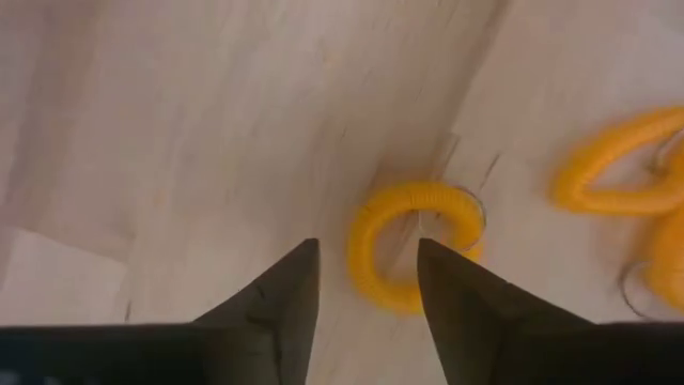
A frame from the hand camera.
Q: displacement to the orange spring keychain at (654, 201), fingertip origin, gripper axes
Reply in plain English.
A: To get to the orange spring keychain at (654, 201): 0.107 meters to the right, 0.009 meters up and 0.023 meters forward.
